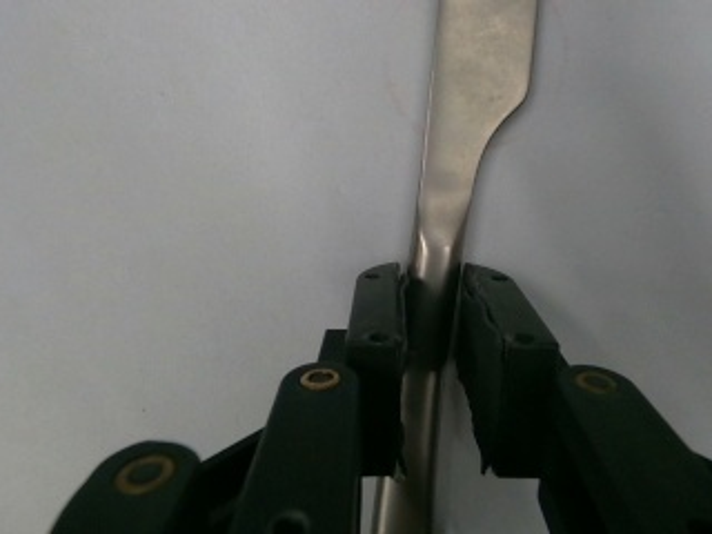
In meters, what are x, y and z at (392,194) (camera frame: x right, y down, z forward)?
(0.008, -0.016, 0.108)

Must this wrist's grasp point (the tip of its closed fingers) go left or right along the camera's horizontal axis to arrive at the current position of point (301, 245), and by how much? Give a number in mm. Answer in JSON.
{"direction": "left", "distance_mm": 27}

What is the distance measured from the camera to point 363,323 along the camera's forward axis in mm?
74

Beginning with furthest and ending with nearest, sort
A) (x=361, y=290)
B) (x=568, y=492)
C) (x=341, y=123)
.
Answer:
(x=341, y=123)
(x=361, y=290)
(x=568, y=492)

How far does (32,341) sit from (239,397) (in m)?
0.051

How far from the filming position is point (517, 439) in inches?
2.68

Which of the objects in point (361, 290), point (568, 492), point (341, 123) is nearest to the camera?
point (568, 492)

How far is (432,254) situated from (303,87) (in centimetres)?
4.7

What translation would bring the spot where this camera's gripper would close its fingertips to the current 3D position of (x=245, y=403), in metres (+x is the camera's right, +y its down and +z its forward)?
(-0.041, 0.026, 0.003)

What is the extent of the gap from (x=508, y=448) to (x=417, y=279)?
0.035 metres

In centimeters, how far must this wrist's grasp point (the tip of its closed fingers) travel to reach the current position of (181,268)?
5.5

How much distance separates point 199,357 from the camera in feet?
0.378

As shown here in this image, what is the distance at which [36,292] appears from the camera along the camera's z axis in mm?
118

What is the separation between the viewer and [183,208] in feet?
0.369

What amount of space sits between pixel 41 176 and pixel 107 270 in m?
0.026

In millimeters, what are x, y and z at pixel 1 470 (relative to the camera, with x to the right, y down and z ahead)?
(-87, 50, 122)

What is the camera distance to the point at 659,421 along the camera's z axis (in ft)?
0.181

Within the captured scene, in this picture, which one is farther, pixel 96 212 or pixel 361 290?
pixel 96 212

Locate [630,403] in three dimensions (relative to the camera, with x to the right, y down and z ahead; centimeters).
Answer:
(3.5, 1.7, 5.9)

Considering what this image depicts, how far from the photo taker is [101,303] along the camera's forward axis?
0.382ft

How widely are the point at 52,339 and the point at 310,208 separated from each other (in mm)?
69

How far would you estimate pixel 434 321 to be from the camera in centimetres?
8.9

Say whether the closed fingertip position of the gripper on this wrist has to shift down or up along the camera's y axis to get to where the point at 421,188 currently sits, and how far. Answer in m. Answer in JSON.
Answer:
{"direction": "up", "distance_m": 0.024}

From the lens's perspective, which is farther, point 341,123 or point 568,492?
point 341,123

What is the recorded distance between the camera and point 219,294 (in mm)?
113
